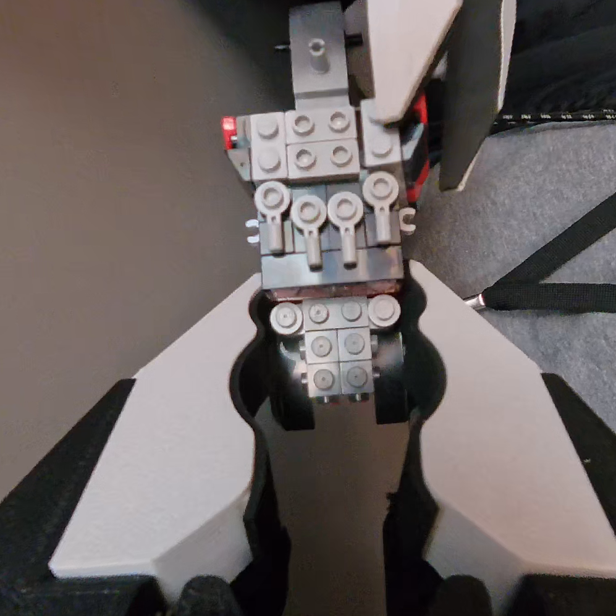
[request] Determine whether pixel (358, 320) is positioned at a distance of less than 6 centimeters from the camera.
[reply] no
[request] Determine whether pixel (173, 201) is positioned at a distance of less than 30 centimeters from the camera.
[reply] yes
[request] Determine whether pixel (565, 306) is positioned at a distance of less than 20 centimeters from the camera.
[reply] no
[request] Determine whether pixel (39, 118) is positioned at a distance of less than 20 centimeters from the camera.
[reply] yes
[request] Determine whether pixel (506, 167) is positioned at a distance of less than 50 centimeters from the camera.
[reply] yes
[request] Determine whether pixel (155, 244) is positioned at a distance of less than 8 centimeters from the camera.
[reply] no
